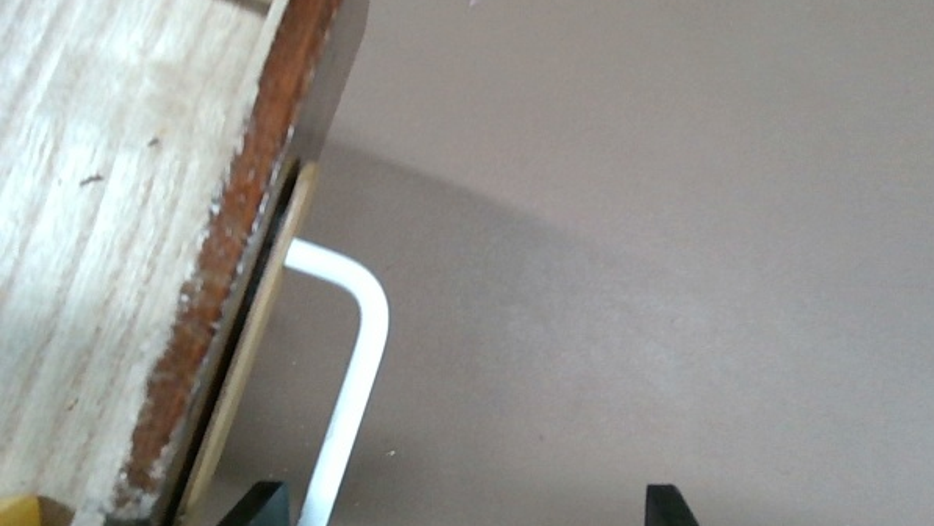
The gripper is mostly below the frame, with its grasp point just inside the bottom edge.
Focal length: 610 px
the tray @ (x=111, y=218) offset from gripper (L/R) ... 9.9 cm to the left
fingertip plane to the tray @ (x=111, y=218) ... 1.0 cm
